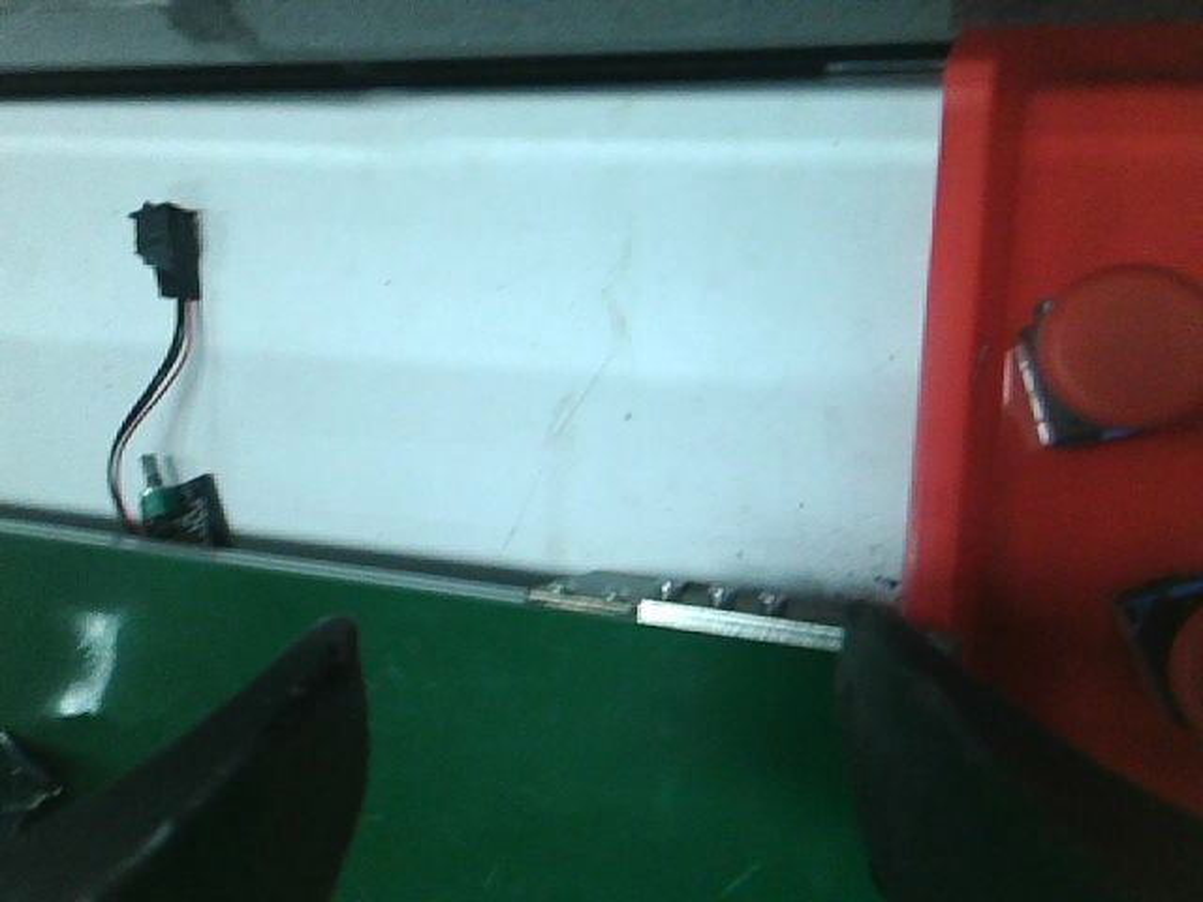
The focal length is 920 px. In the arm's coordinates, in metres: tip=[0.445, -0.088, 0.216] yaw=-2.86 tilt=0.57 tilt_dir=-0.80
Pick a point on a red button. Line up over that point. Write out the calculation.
Red button: pixel (1121, 333)
Going straight down, the gripper lands at: (761, 618)
Offset right in the image ≈ 0.085 m
Offset up in the image ≈ 0.063 m
Image right, in the arm's axes = (cos(yaw), sin(yaw)) = (cos(-2.86), sin(-2.86)) = (-0.961, -0.278)
Image up, in the arm's axes = (-sin(yaw), cos(yaw)) = (0.278, -0.961)
Move = offset right * image right + offset up * image up = 0.085 * (-0.961, -0.278) + 0.063 * (0.278, -0.961) = (-0.064, -0.084) m
Target = tip + move = (0.445, -0.088) + (-0.064, -0.084) = (0.381, -0.172) m
Length of the move = sqrt((-0.064)^2 + (-0.084)^2) = 0.106 m
Lined up to begin with (within 0.02 m)? 0.106 >= 0.02, so no
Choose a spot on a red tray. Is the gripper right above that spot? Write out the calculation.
Red tray: pixel (1072, 158)
Going straight down, the gripper lands at: (761, 618)
Offset right in the image ≈ 0.092 m
Offset up in the image ≈ 0.134 m
Image right, in the arm's axes = (cos(yaw), sin(yaw)) = (cos(-2.86), sin(-2.86)) = (-0.961, -0.278)
Image up, in the arm's axes = (-sin(yaw), cos(yaw)) = (0.278, -0.961)
Move = offset right * image right + offset up * image up = 0.092 * (-0.961, -0.278) + 0.134 * (0.278, -0.961) = (-0.051, -0.154) m
Target = tip + move = (0.445, -0.088) + (-0.051, -0.154) = (0.394, -0.242) m
Length of the move = sqrt((-0.051)^2 + (-0.154)^2) = 0.162 m
Lined up (within 0.02 m)? 0.162 >= 0.02, so no
